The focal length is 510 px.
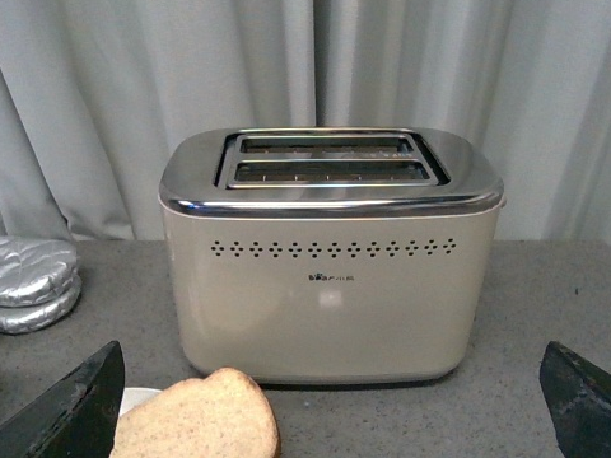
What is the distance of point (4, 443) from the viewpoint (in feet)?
0.222

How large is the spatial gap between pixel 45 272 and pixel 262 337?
0.831 feet

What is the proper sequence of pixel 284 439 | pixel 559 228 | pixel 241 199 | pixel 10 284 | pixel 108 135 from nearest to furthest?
pixel 241 199
pixel 284 439
pixel 10 284
pixel 108 135
pixel 559 228

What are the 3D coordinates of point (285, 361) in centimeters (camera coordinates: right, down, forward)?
(-1.6, 10.7, 40.5)

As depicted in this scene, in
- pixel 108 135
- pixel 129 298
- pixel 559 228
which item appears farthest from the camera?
pixel 559 228

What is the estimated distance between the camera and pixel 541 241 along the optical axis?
655 millimetres

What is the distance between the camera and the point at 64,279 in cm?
50.1

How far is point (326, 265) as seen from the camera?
0.356m

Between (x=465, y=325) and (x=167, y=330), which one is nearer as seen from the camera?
(x=465, y=325)

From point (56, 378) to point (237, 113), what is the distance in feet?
1.056

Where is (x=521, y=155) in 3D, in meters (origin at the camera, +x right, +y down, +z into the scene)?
(0.260, -0.088, 0.626)

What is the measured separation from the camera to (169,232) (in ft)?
1.187

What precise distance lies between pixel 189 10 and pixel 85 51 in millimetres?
145

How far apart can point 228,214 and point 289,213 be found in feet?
0.133

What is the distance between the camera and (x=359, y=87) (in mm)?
578

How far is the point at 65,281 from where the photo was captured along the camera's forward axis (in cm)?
50.2

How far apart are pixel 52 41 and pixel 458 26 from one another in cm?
41.8

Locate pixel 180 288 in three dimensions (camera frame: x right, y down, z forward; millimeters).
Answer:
(-97, 46, 385)

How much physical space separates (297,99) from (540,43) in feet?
0.889

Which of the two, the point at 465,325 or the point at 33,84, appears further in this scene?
the point at 33,84

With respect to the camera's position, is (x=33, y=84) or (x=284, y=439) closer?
(x=284, y=439)

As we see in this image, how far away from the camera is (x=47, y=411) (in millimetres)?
75

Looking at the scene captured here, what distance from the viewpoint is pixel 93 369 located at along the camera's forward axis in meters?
0.085
